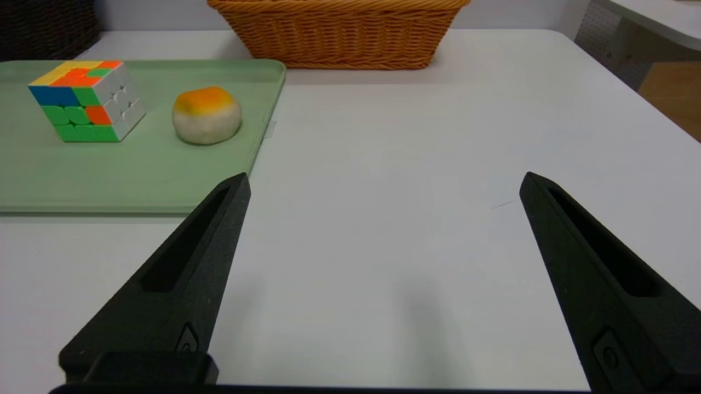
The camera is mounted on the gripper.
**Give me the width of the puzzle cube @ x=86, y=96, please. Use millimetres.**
78

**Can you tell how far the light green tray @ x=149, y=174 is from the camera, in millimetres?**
297

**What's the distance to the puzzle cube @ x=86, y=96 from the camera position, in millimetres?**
299

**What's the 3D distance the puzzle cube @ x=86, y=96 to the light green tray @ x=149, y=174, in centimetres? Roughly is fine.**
9

